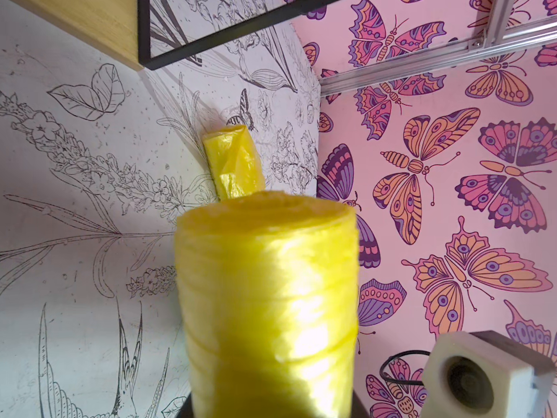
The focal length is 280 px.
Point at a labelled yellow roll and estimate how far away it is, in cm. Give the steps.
Position in the image: (233, 157)
Endpoints: (210, 168), (258, 155)
Span in the image = sqrt((258 - 210)^2 + (168 - 155)^2) = 50 px
True span: about 6.1 cm
Depth = focal length * true span / span in the image = 280 * 6.1 / 50 = 34.2 cm
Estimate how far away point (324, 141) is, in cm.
83.3
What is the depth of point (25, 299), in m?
0.190
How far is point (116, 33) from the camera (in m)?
0.241
